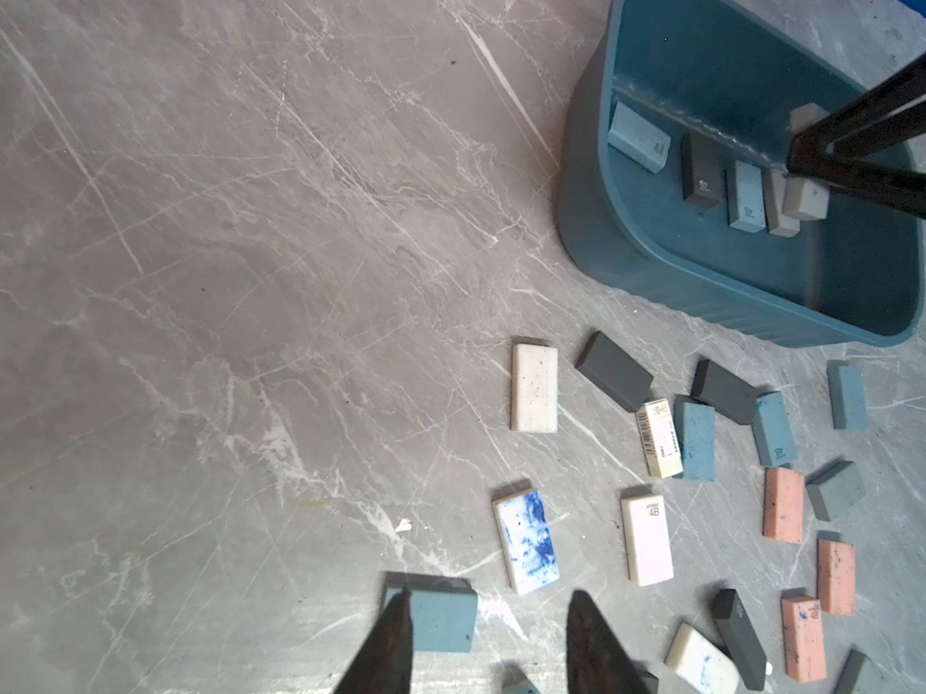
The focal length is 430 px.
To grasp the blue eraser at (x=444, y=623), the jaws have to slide left.
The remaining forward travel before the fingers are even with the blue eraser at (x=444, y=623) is 7 cm.
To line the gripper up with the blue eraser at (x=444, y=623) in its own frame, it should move 2 cm to the left and 10 cm down.
